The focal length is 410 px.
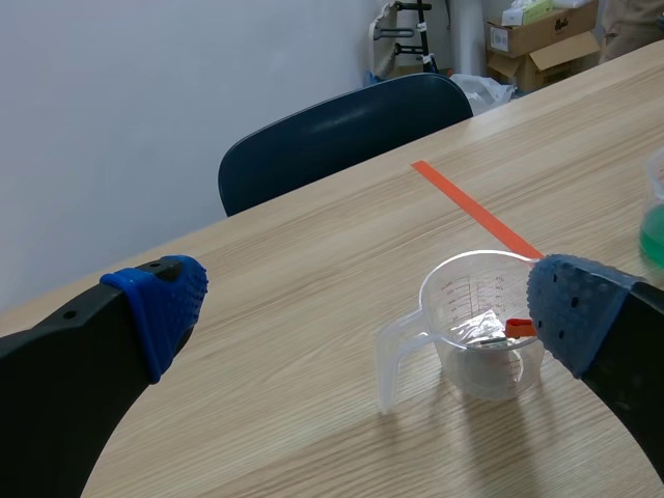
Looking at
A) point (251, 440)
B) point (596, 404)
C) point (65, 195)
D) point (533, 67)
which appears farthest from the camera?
point (533, 67)

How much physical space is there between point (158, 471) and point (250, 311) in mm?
175

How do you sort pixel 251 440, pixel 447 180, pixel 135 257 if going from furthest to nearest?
1. pixel 135 257
2. pixel 447 180
3. pixel 251 440

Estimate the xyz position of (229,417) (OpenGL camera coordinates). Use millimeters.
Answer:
(-94, -143, -362)

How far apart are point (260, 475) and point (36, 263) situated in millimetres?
529

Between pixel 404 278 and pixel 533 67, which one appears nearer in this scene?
pixel 404 278

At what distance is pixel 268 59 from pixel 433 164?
2.852 feet

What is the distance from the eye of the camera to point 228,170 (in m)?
0.628

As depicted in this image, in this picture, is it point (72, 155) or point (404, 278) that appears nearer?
point (404, 278)

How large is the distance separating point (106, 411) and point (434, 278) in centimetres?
26.3

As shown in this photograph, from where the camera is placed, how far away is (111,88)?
750 mm

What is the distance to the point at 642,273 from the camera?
0.364m

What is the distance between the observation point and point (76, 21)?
687 mm

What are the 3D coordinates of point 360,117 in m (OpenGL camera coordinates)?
(0.042, 0.229, -0.669)

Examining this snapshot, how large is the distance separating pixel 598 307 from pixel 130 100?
0.893 meters

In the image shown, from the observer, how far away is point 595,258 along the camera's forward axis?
0.389 m

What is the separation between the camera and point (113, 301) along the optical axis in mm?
78

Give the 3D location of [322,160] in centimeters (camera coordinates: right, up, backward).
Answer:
(-2.1, 15.7, -66.1)

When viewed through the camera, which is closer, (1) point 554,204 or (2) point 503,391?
(2) point 503,391

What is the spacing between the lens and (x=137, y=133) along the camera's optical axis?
80.3 cm

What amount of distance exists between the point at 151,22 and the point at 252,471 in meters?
0.890

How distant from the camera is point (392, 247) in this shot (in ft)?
1.564

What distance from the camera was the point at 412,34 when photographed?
2.127m
